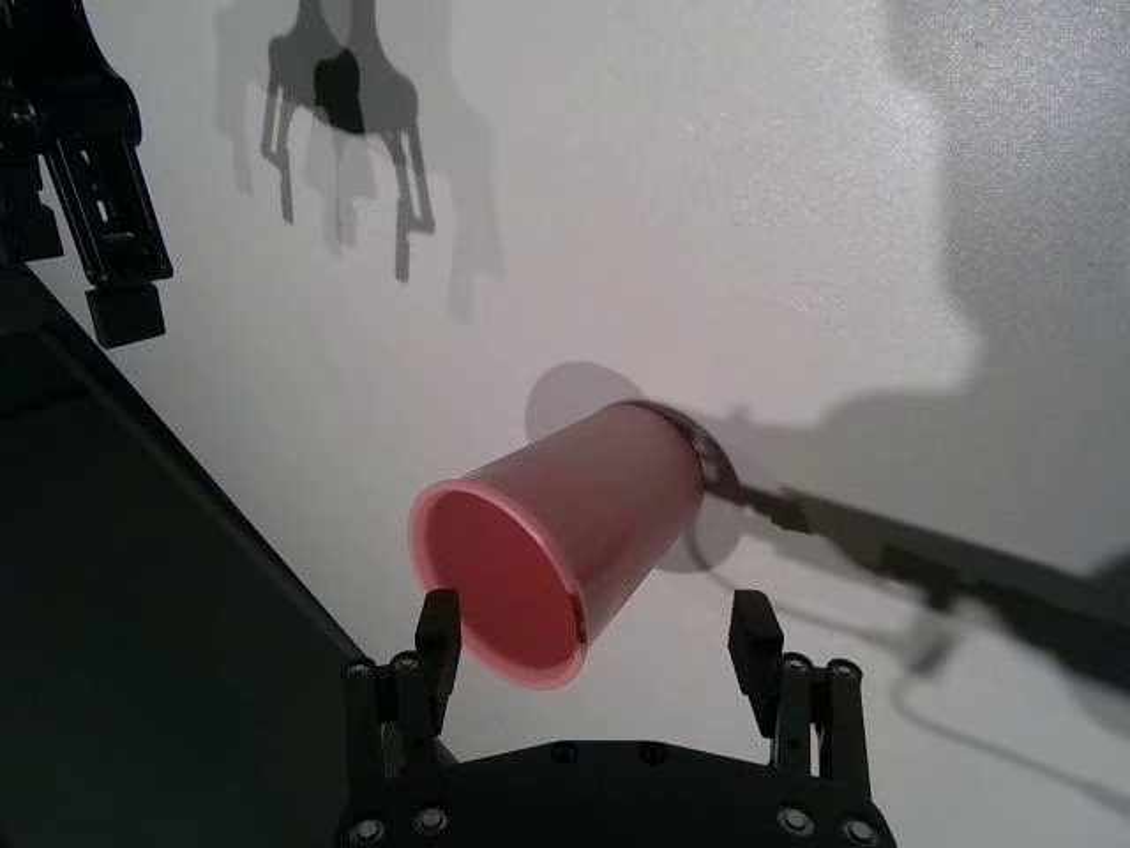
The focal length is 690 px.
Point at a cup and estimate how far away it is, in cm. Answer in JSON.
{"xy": [548, 537], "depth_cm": 17.2}
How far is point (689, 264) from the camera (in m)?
0.213
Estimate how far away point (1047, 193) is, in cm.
15.2
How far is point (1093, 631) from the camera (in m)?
0.178
